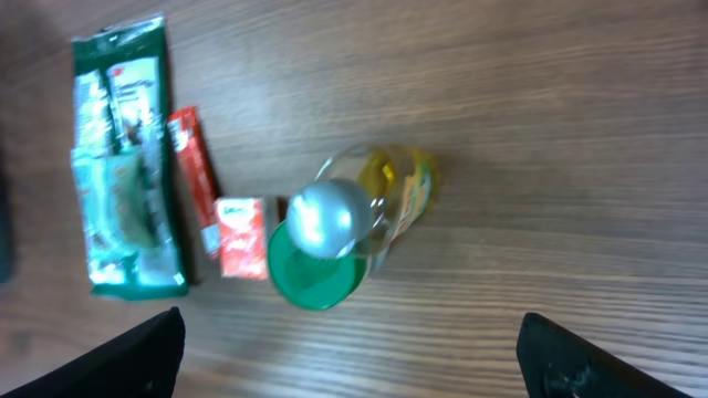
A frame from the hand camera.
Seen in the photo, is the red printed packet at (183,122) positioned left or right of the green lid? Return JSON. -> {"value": "left"}
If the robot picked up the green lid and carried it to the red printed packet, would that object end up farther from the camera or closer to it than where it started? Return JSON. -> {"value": "farther"}
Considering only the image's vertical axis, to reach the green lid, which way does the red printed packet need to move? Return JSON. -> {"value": "down"}
